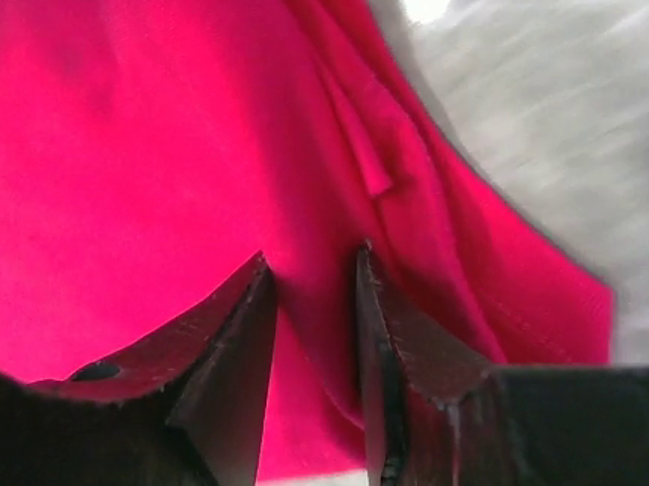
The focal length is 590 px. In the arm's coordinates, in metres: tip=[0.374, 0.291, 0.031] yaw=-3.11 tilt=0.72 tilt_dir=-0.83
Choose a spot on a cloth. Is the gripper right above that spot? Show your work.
Cloth: pixel (124, 82)
Going straight down, the gripper lands at: (314, 264)
Gap right in the image ≈ -0.070 m
Gap up in the image ≈ 0.039 m
Image right, in the arm's axes = (cos(yaw), sin(yaw)) = (cos(-3.11), sin(-3.11)) = (-1.000, -0.032)
Image up, in the arm's axes = (-sin(yaw), cos(yaw)) = (0.032, -1.000)
Move = gap right × image right + gap up × image up = -0.070 × (-1.000, -0.032) + 0.039 × (0.032, -1.000) = (0.071, -0.037) m
Target = tip + move = (0.374, 0.291) + (0.071, -0.037) = (0.445, 0.254) m
Distance to move = √(0.071² + (-0.037)²) = 0.080 m
Lined up (within 0.02 m)? 0.080 ≥ 0.02, so no
